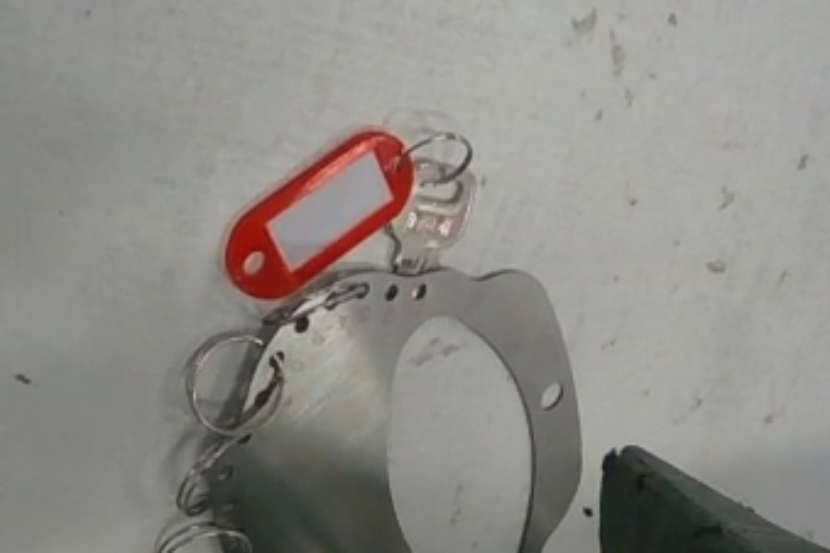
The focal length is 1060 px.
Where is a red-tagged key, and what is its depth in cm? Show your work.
Location: (331, 206)
Endpoints: (232, 281), (406, 149)
Size in pixels = √((406 − 232)² + (281 − 149)²) = 218 px
True size ≈ 5.0 cm
Distance = focal length × true size / size in pixels = 1060 × 5.0 / 218 = 24.3 cm
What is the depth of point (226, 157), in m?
0.215
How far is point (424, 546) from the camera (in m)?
0.311
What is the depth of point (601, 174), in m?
0.284
